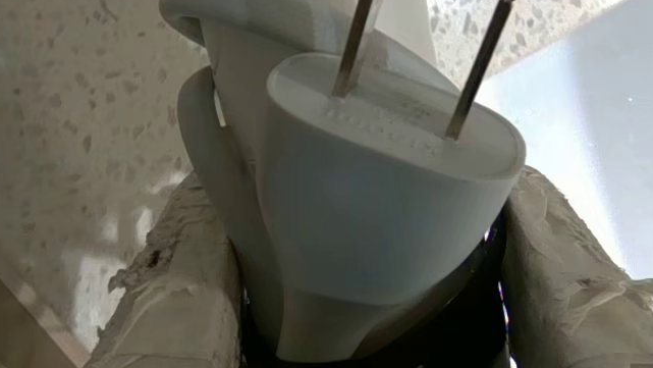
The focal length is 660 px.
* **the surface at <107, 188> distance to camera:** 218 mm
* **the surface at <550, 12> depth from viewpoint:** 235 mm
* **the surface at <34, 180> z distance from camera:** 211 mm
